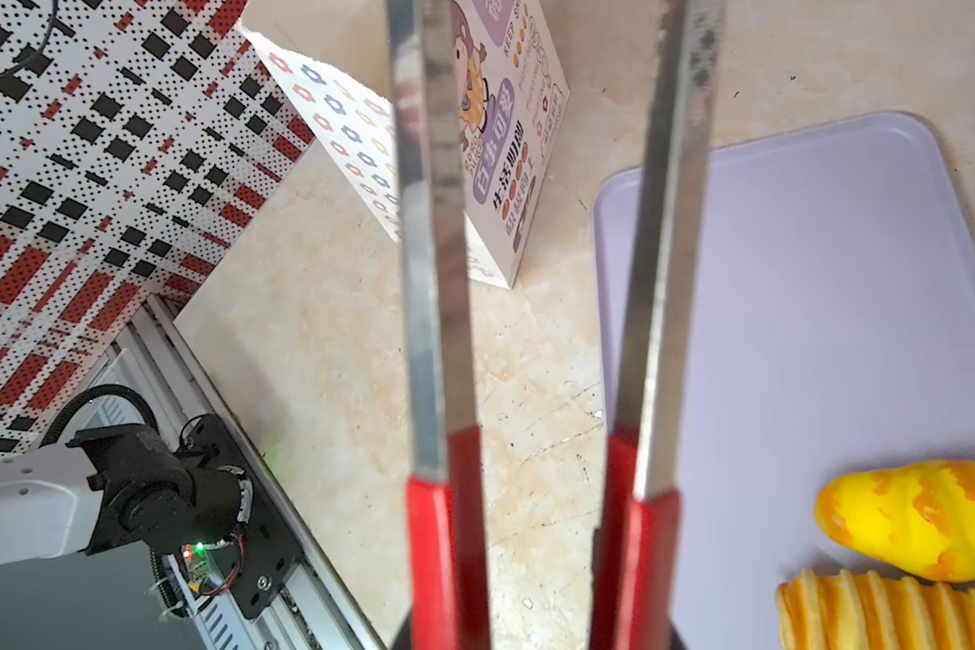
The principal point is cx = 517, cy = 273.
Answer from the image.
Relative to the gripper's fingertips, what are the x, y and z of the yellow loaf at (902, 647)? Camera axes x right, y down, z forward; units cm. (20.4, 14.3, 20.0)
